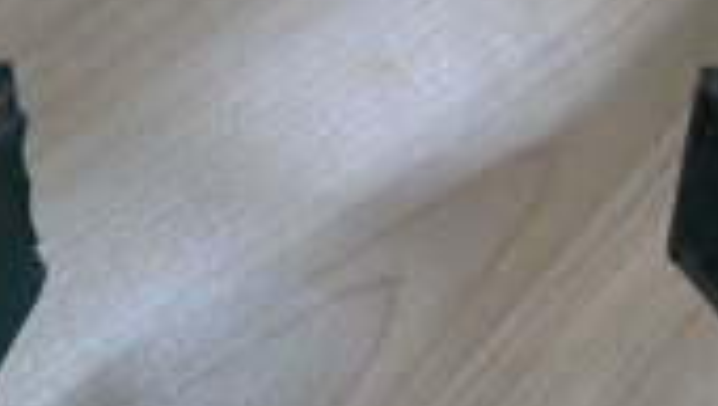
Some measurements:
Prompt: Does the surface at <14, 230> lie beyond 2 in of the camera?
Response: yes

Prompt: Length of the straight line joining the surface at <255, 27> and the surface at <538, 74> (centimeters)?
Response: My estimate is 5.4 cm.

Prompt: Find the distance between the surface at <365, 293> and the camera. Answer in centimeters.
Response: 15.0 cm or so.

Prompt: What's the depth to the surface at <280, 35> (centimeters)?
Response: 16.9 cm from the camera.

